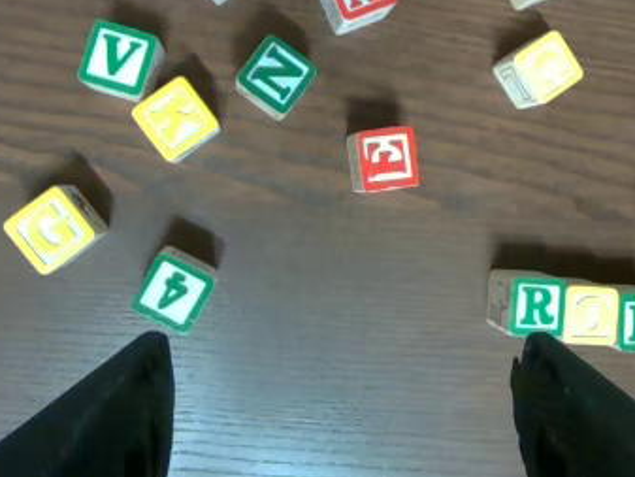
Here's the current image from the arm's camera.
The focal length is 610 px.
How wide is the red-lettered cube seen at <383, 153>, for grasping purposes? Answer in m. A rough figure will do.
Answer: 0.03 meters or so.
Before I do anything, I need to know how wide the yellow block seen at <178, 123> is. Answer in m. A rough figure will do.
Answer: The yellow block seen at <178, 123>: about 0.03 meters.
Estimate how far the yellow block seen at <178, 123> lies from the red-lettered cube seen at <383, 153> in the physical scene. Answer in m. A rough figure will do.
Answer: They're about 0.10 meters apart.
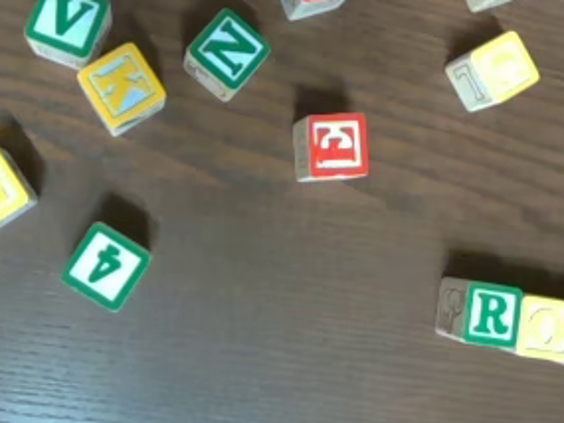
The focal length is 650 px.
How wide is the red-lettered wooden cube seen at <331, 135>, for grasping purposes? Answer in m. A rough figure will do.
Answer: 0.03 meters or so.
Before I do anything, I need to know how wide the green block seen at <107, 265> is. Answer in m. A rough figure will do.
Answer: The green block seen at <107, 265>: about 0.03 meters.
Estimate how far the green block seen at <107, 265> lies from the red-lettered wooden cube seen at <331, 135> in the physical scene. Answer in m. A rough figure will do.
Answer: They're about 0.12 meters apart.
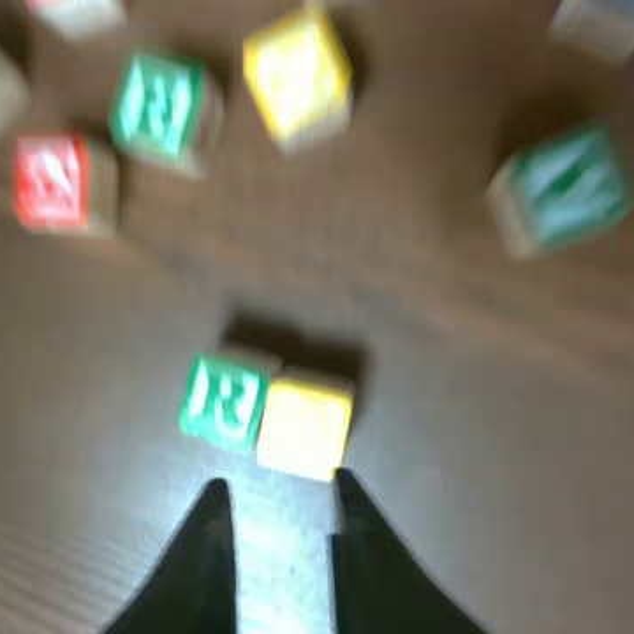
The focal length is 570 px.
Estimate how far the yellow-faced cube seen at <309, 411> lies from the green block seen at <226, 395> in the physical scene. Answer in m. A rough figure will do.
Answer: They're about 0.03 meters apart.
